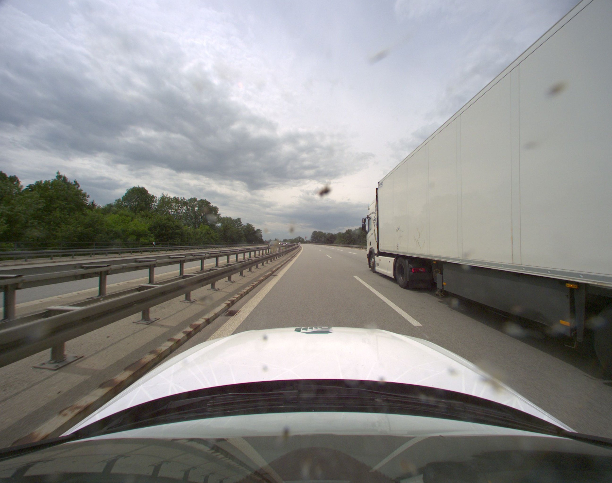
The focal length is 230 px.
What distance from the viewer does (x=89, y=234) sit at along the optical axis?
3176 centimetres

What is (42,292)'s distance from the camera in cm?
538

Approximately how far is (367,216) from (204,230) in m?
59.5

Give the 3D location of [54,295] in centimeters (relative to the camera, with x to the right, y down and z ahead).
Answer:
(-557, 119, 499)

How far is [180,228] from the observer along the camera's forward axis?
4517 centimetres

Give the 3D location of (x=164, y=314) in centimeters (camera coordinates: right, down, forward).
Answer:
(-273, 137, 428)

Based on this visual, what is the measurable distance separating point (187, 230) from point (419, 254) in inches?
2109

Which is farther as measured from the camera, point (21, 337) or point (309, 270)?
point (309, 270)

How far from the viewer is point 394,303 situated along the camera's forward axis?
5557 millimetres

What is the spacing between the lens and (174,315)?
4281 mm

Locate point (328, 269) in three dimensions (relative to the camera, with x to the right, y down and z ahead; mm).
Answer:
(968, 1593, 12413)

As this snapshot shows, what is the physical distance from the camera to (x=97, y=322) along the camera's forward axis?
2.61 metres

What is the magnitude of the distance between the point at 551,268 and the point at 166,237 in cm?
4915

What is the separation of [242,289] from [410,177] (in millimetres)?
5889

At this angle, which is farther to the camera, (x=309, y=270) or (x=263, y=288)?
(x=309, y=270)

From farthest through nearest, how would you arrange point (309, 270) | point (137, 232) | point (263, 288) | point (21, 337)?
point (137, 232)
point (309, 270)
point (263, 288)
point (21, 337)

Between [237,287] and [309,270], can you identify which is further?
[309,270]

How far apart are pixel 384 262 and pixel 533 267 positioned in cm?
636

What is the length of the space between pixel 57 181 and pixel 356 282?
59.2 m

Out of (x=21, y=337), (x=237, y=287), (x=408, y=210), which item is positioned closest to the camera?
(x=21, y=337)

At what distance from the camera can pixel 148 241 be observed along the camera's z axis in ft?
125

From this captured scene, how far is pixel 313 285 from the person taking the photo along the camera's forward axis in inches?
313

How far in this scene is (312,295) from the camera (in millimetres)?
6454
